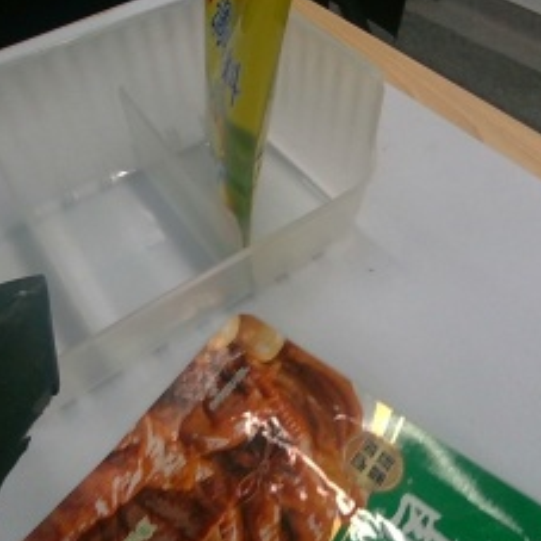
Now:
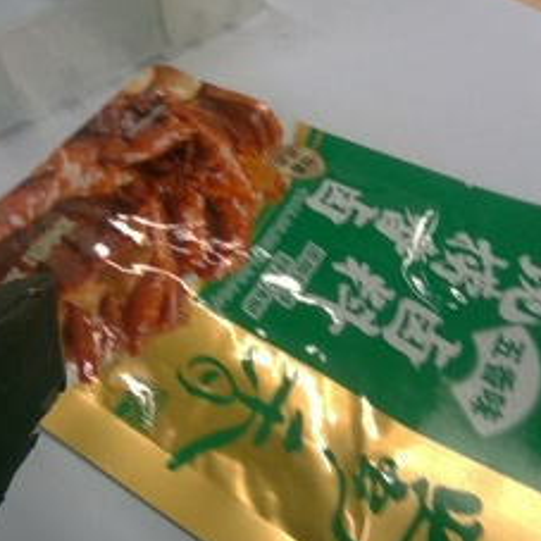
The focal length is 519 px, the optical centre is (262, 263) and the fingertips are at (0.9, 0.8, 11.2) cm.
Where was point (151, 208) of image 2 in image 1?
[229, 518]
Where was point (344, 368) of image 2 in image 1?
out of view
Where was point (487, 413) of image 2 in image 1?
out of view
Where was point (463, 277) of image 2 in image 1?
out of view
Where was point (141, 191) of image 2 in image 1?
[220, 492]
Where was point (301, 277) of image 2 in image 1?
out of view
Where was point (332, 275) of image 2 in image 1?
out of view
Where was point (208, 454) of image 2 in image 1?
out of view
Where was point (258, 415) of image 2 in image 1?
out of view
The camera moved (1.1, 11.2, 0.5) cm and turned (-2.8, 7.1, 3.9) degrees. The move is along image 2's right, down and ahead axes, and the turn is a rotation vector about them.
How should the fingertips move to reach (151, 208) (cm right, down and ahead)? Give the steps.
In image 1: (229, 518)
Lens distortion: small
With the camera's turn undone = (229, 518) rotated by (2.8, -7.1, -3.9) degrees = (182, 494)
Parallax in y = 494 − 208 = 286 px
Pixels from centre = 494 − 263 = 231 px
Depth = (focal length × move down − pixels from centre × move ahead) ÷ parallax = (519 × 11.2 − 231 × 0.5) ÷ 286 = (5812.8 − 115.5) ÷ 286 = 5697.3 ÷ 286 = 19.9 cm
Right of the camera = (x − centre x) × depth ÷ focal length = (151 − 262) × 19.9 ÷ 519 = -4.3 cm
Down from the camera = (y − centre y) × depth ÷ focal length = (208 − 263) × 19.9 ÷ 519 = -2.1 cm
From the fingertips = (right, down, depth) − fingertips = (-4.3, -2.1, 19.9) − (0.9, 0.8, 11.2) = (-5.2, -2.9, 8.7) cm
Is that point where the fingertips would close? no
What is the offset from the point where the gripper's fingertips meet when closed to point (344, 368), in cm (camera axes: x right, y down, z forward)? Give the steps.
In image 1: out of view, so can't triangulate
Depth ≈ 16.6 cm
Right of the camera = (x − centre x) × depth ÷ focal length = (344 − 262) × 16.6 ÷ 519 = 2.6 cm
Down from the camera = (y − centre y) × depth ÷ focal length = (368 − 263) × 16.6 ÷ 519 = 3.4 cm
From the fingertips = (right, down, depth) − fingertips = (2.6, 3.4, 16.6) − (0.9, 0.8, 11.2) = (1.7, 2.6, 5.4) cm
Is that point where the fingertips would close? no
